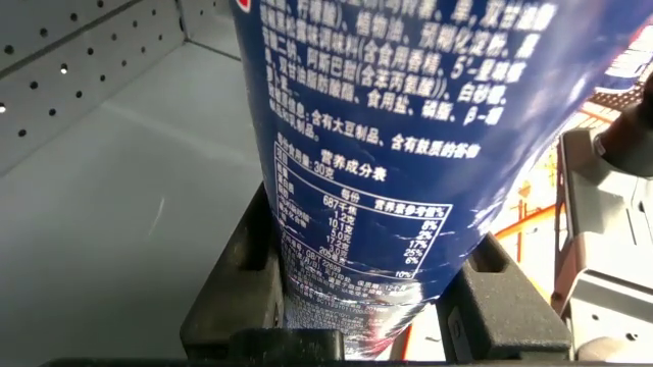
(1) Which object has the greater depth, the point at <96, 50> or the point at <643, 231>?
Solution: The point at <643, 231>
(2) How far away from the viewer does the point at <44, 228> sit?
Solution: 0.204 m
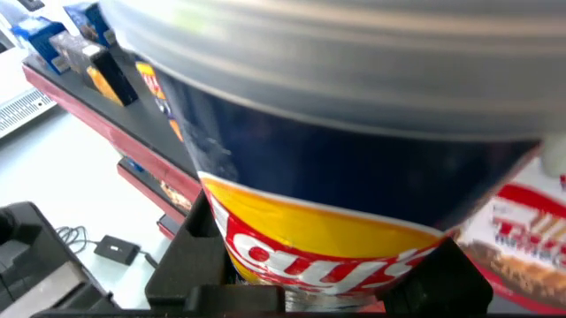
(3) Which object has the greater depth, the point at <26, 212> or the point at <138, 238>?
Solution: The point at <138, 238>
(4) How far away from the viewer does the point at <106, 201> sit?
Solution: 1.626 m
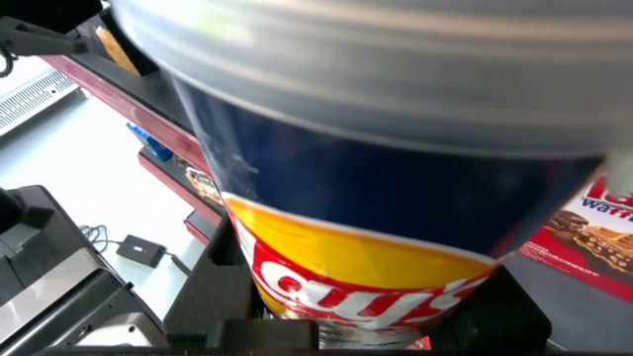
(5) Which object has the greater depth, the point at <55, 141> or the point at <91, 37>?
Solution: The point at <55, 141>
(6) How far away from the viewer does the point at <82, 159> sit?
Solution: 1.905 m
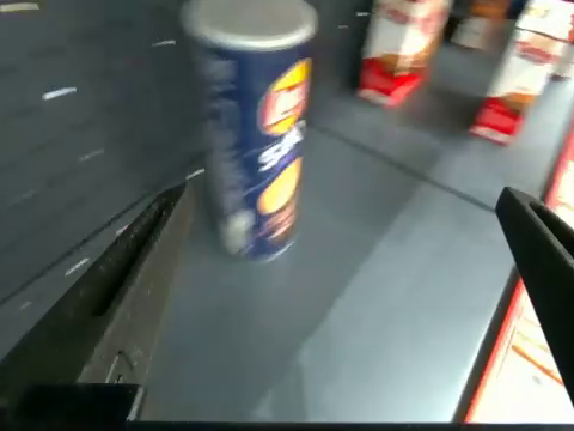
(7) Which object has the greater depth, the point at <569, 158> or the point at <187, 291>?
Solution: The point at <569, 158>
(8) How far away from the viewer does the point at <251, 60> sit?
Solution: 0.211 m
